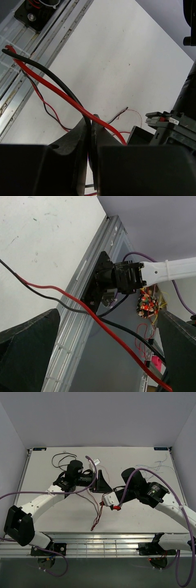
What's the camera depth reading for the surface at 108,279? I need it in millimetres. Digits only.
516
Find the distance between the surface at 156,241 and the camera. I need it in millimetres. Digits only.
742
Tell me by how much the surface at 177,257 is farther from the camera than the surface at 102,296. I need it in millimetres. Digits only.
205
